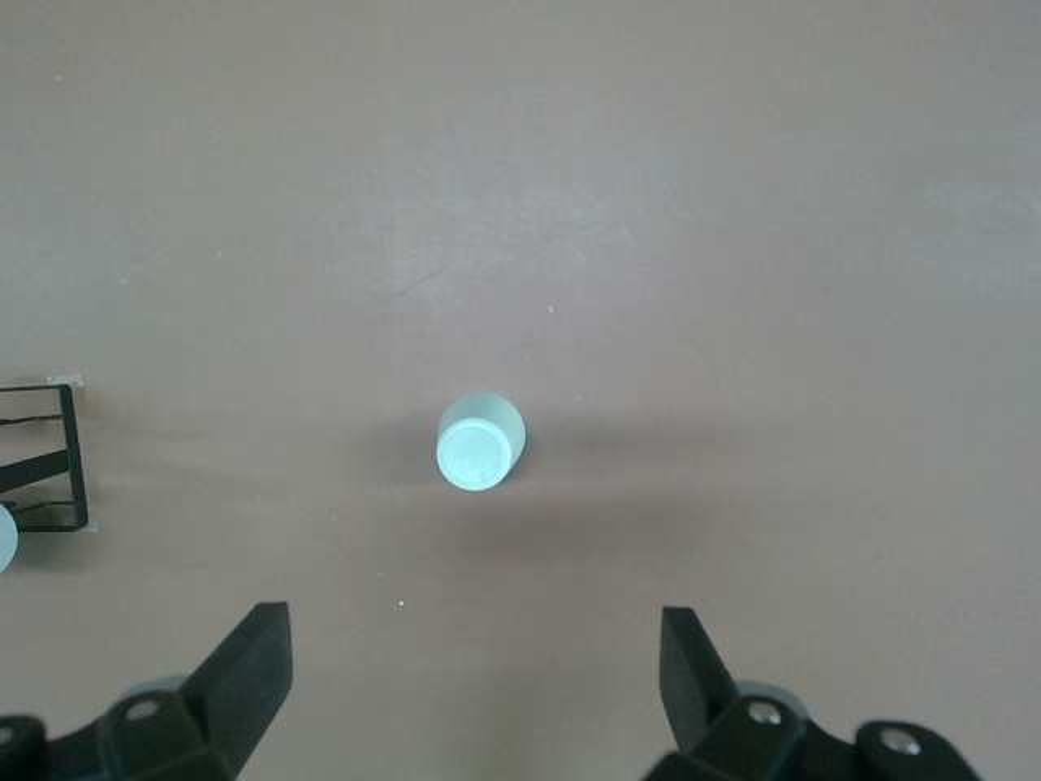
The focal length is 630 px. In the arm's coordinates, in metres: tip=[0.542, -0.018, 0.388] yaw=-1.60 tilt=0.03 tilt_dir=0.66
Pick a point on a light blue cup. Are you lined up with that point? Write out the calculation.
Light blue cup: pixel (482, 427)
Spot straight below the gripper: (515, 427)
Error right in the picture: about -0.024 m
Error up in the picture: about 0.006 m
Picture right, in the arm's axes = (cos(yaw), sin(yaw)) = (cos(-1.60), sin(-1.60)) = (-0.029, -1.000)
Picture up, in the arm's axes = (-sin(yaw), cos(yaw)) = (1.000, -0.029)
Move = error right * picture right + error up * picture up = -0.024 * (-0.029, -1.000) + 0.006 * (1.000, -0.029) = (0.007, 0.024) m
Goal = tip + move = (0.542, -0.018) + (0.007, 0.024) = (0.549, 0.006) m
Length of the move = sqrt(0.007^2 + 0.024^2) = 0.025 m
Lined up (within 0.02 m)? 0.025 >= 0.02, so no
